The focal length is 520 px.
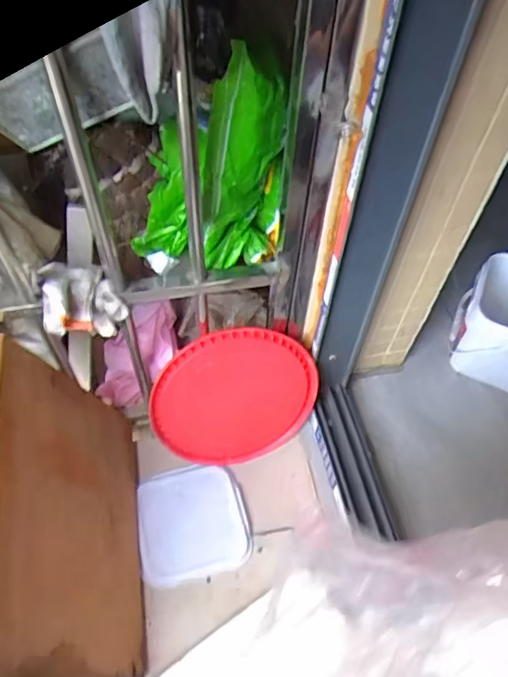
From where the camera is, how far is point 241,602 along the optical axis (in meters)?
0.878

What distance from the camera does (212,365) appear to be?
2.814 ft

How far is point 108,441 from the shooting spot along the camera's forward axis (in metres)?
0.904

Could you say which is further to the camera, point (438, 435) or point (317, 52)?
point (438, 435)

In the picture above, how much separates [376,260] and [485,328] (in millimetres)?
348

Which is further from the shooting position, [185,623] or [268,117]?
[185,623]

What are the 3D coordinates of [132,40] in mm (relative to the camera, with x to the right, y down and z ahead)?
(-104, -255, 446)

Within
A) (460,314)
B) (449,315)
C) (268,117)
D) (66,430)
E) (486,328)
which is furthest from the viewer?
(449,315)

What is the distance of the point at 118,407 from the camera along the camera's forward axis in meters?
1.008

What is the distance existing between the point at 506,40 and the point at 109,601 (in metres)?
0.891

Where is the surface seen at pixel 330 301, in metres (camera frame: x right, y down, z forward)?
(0.123, -0.060, 0.840)

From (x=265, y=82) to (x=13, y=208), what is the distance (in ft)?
1.301

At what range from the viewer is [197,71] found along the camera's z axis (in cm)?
53.3

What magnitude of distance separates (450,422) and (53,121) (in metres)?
0.931

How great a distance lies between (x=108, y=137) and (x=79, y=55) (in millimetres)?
241

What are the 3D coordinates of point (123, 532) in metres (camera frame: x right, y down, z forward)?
(-0.217, 0.322, 0.864)

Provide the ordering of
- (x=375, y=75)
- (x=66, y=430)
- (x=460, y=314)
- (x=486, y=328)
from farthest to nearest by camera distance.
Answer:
(x=460, y=314), (x=486, y=328), (x=66, y=430), (x=375, y=75)

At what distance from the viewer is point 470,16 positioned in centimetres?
49.7

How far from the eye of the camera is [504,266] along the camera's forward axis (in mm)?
1051

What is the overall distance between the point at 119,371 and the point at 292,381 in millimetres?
320

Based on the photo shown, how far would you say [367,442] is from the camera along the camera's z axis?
1018mm

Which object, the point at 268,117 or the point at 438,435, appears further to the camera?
the point at 438,435

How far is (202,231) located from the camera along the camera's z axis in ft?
2.323
